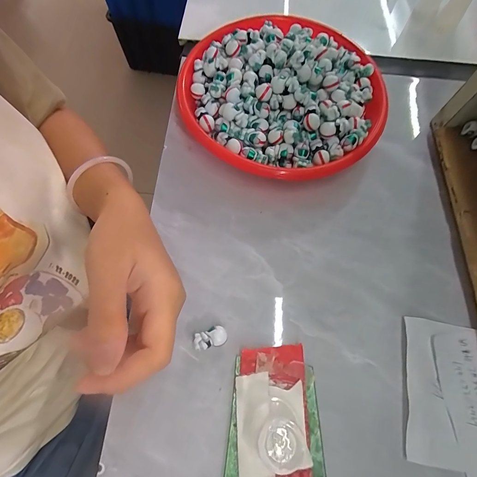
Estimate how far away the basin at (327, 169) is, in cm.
26.8
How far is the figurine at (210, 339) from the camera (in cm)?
21.1
